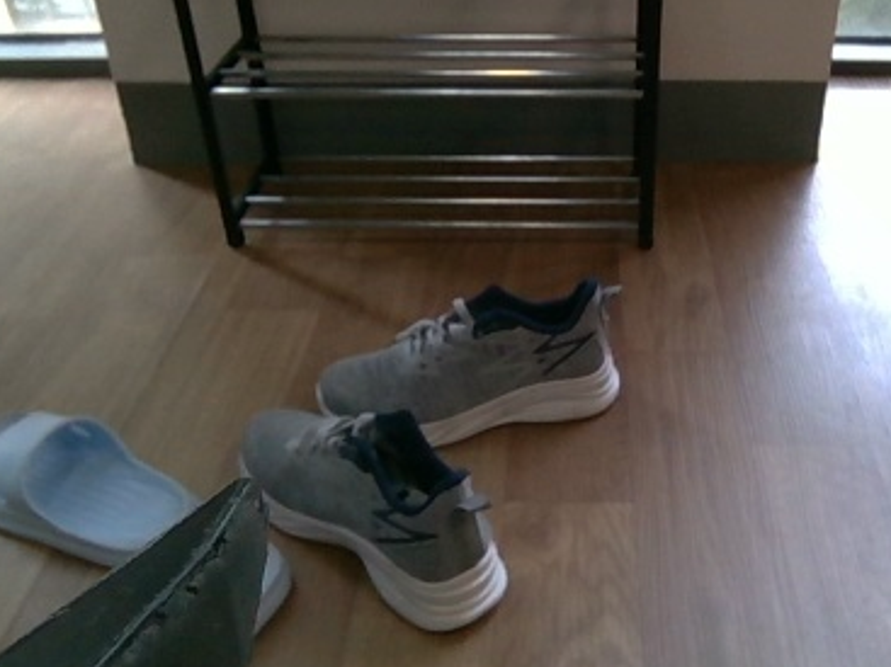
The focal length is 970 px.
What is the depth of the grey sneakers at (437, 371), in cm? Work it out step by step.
Physical size ~ 24.9 cm
Edge pixels: (319, 395), (607, 338)
Apparent size = sqrt((607 - 319)**2 + (395 - 338)**2) = 294 px
Depth = focal length * physical size / apparent size = 970 * 24.9 / 294 = 82.2 cm
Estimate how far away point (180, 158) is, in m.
1.314
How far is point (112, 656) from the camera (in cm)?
7.2
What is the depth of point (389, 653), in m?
0.675
